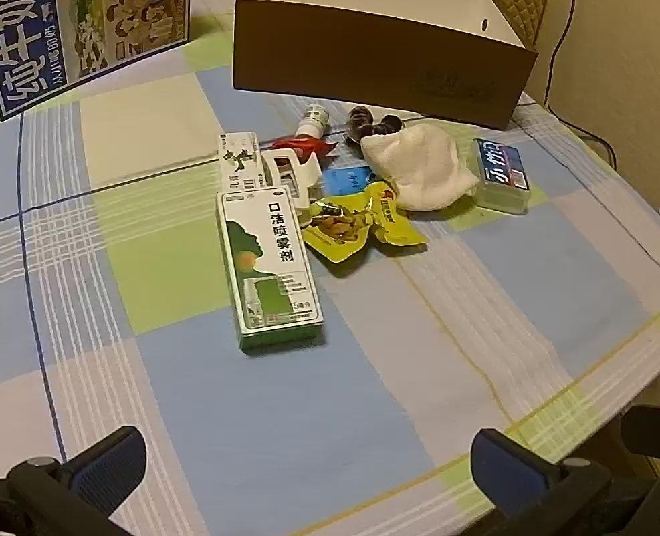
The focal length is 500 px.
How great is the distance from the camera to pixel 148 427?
0.958 ft

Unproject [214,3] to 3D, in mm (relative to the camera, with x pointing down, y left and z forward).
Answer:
(-433, 180, 719)

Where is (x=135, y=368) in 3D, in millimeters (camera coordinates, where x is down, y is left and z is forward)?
(66, 132, 317)

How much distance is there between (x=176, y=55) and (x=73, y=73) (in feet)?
0.454

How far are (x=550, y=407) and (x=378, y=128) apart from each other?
11.91 inches

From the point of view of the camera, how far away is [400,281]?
402 mm

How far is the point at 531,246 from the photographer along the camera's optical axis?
1.499 feet

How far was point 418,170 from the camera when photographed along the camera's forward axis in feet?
1.421

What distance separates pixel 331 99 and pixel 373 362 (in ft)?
1.124

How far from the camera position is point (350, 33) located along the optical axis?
1.619 feet

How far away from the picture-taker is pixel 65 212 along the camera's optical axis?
0.402 m

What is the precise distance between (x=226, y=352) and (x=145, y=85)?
37.1cm

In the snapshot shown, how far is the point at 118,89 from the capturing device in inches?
20.80

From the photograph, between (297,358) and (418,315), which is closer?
(297,358)

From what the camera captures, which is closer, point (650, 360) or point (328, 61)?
point (650, 360)

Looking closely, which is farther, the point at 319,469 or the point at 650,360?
the point at 650,360

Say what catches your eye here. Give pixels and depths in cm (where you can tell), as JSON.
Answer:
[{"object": "white plastic holder", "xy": [291, 176]}, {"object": "small blue packet", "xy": [350, 180], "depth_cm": 47.2}, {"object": "table", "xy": [161, 402], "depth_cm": 30.4}, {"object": "crinkled yellow foil snack packet", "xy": [358, 221], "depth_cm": 41.2}, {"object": "open brown cardboard box", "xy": [380, 62], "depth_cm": 52.3}, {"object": "blue label", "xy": [501, 174], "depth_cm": 47.1}]

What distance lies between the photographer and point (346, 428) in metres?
0.313
